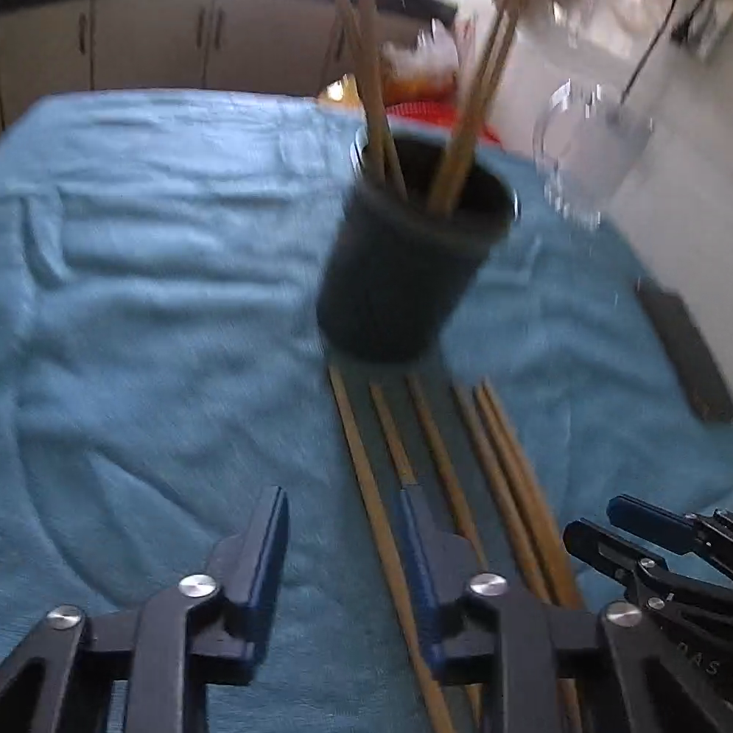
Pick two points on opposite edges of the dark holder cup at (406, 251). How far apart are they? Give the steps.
Physical size ≈ 6.7 cm
Endpoints: (338, 233), (476, 270)
Size in pixels = sqrt((476 - 338)^2 + (270 - 233)^2) = 143 px
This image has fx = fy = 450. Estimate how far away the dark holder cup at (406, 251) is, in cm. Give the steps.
Distance from the camera = focal length * physical size / size in pixels = 450 * 6.7 / 143 = 21.1 cm
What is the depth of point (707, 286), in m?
0.447
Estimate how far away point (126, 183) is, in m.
0.292
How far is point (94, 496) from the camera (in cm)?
16.5
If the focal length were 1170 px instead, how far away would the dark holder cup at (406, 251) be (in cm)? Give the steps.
Distance from the camera = focal length * physical size / size in pixels = 1170 * 6.7 / 143 = 54.8 cm
